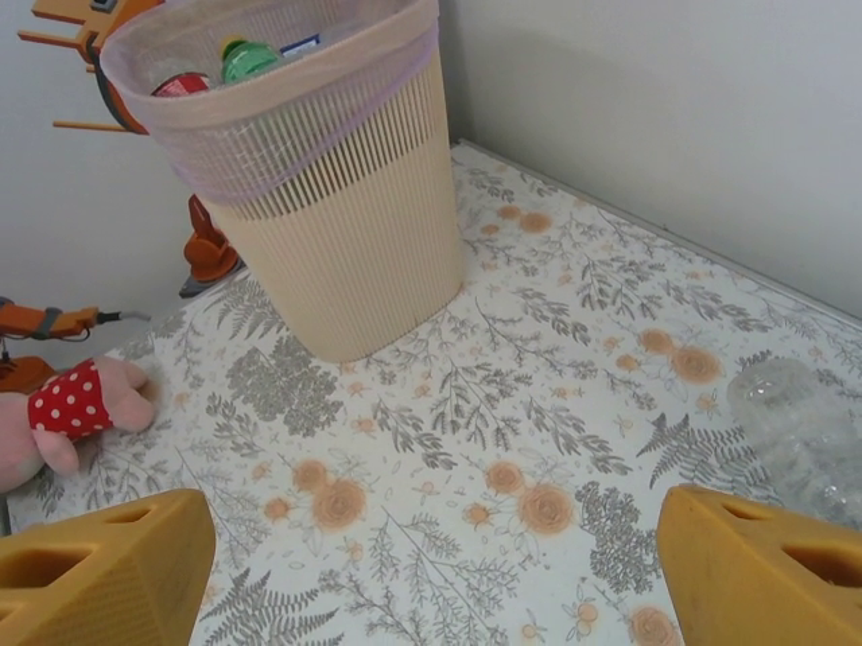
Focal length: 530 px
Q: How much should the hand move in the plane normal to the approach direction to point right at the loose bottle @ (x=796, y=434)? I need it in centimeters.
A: 29 to the right, 19 down
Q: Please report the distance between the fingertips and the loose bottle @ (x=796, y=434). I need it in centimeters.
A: 44
